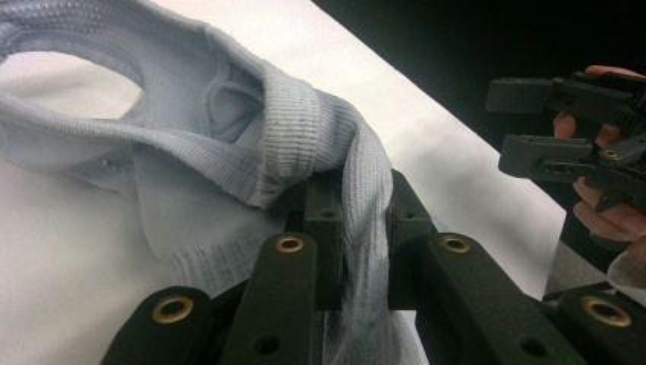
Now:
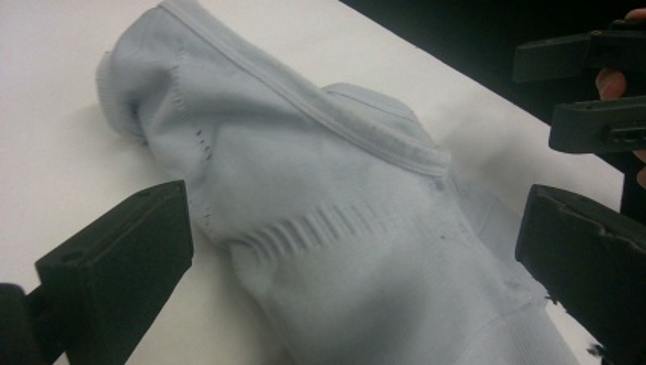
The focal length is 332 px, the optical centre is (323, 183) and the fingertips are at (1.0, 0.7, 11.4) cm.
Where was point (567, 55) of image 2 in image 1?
[533, 94]
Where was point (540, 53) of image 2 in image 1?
[510, 89]
